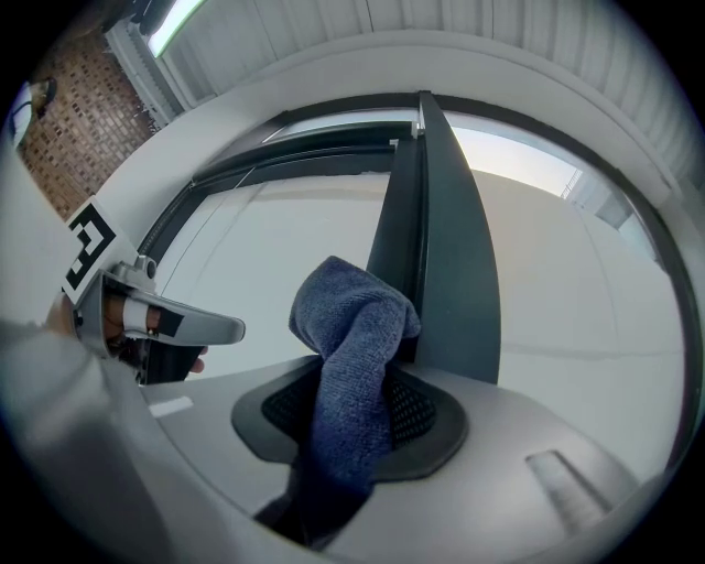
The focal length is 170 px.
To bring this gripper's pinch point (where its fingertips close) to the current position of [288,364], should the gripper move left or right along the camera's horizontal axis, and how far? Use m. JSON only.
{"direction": "left", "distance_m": 0.030}

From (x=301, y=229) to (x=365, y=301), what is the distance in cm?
25.5

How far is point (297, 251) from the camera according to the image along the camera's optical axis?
10.94 inches

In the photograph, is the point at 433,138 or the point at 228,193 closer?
the point at 433,138

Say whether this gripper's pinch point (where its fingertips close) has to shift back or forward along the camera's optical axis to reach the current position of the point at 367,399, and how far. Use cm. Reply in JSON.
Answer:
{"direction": "back", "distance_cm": 3.3}

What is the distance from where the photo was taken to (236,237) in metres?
0.34

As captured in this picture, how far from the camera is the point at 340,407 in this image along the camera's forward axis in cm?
7.1

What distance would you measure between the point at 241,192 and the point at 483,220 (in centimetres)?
62.6

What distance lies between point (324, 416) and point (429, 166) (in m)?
0.26

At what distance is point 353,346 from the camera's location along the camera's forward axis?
3.34 inches

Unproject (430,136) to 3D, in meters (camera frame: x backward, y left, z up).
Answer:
(-0.222, -0.136, 0.255)

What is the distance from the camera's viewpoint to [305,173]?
0.38 m

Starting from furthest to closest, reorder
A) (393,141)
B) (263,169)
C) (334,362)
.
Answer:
(263,169)
(393,141)
(334,362)

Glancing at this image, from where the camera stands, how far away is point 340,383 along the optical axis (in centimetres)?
7.5

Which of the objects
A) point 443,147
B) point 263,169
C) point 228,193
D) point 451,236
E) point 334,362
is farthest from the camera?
point 228,193

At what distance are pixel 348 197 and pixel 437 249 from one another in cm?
24.9

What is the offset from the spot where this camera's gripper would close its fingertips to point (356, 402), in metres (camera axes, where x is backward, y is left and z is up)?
(0.035, -0.009, -0.007)

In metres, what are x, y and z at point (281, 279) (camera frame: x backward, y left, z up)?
(-0.258, 0.116, 0.002)

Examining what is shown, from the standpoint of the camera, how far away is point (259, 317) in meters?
0.23

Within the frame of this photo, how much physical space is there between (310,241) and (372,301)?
0.723 feet

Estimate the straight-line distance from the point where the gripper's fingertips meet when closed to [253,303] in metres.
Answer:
0.21

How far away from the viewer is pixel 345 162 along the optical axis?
12.42 inches

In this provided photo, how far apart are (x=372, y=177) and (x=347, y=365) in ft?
1.25

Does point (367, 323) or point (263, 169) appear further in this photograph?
point (263, 169)

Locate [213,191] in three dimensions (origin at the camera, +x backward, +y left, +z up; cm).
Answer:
(-47.3, 52.8, 33.8)

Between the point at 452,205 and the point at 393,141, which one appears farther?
the point at 393,141

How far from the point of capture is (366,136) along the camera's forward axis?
262 mm
